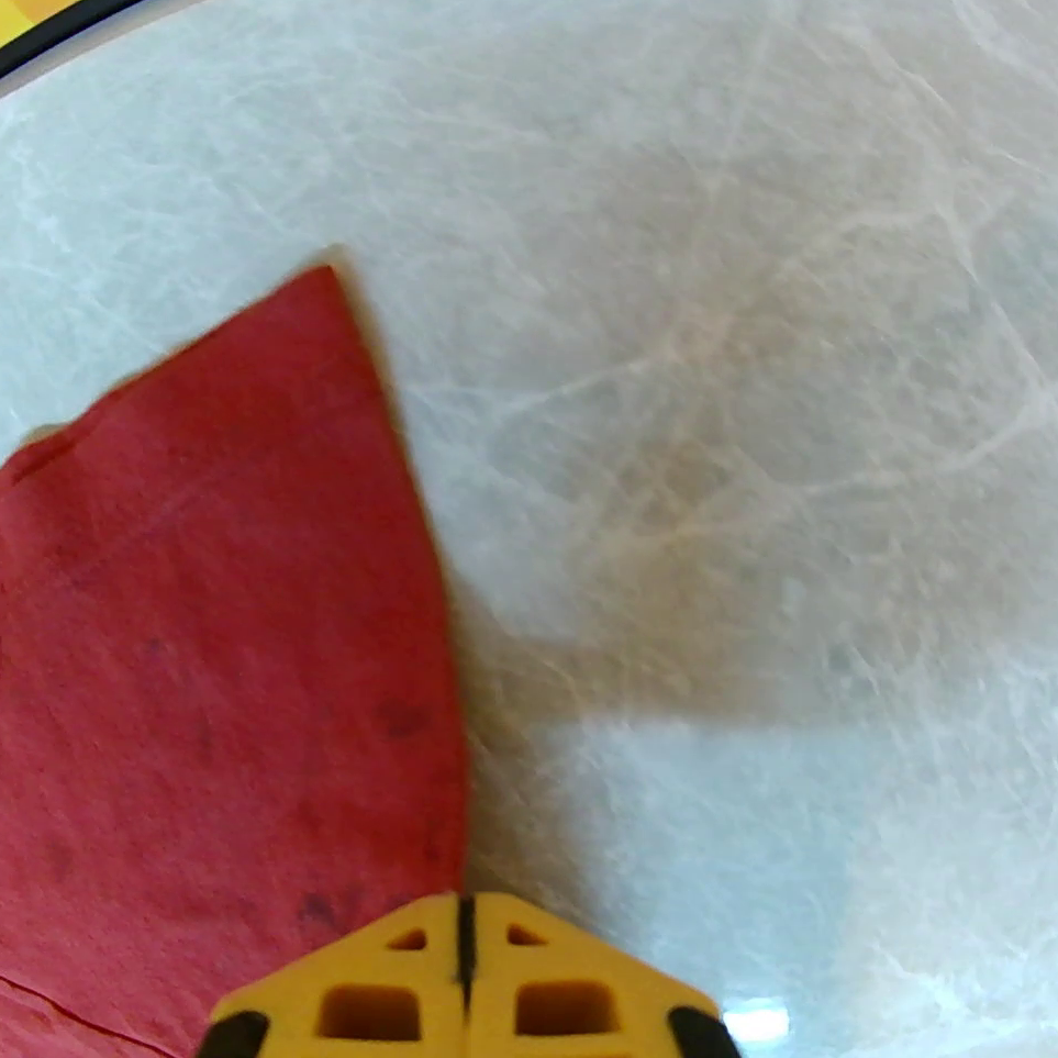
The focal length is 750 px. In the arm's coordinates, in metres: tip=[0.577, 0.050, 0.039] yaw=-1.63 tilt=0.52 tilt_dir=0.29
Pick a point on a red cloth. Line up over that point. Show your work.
Red cloth: pixel (146, 735)
Spot straight below the gripper: (495, 817)
Offset right in the picture ≈ -0.071 m
Offset up in the picture ≈ 0.009 m
Picture right, in the arm's axes = (cos(yaw), sin(yaw)) = (cos(-1.63), sin(-1.63)) = (-0.059, -0.998)
Picture up, in the arm's axes = (-sin(yaw), cos(yaw)) = (0.998, -0.059)
Move = offset right × picture right + offset up × picture up = -0.071 × (-0.059, -0.998) + 0.009 × (0.998, -0.059) = (0.013, 0.070) m
Target = tip + move = (0.577, 0.050) + (0.013, 0.070) = (0.590, 0.120) m
Length of the move = √(0.013² + 0.070²) = 0.071 m
Already lined up (within 0.02 m)? 0.071 ≥ 0.02, so no
